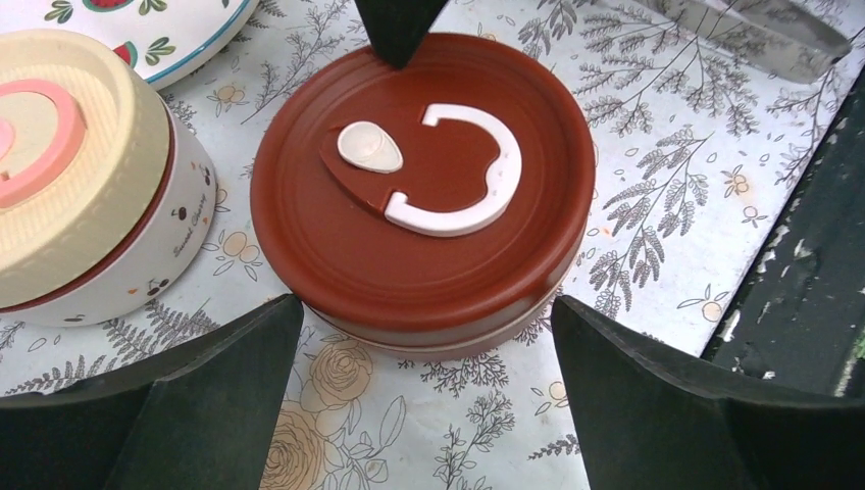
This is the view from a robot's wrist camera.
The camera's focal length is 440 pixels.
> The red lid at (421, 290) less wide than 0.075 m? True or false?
false
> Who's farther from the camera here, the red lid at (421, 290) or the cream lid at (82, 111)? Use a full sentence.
Checking the red lid at (421, 290) against the cream lid at (82, 111), the farther from the camera turns out to be the cream lid.
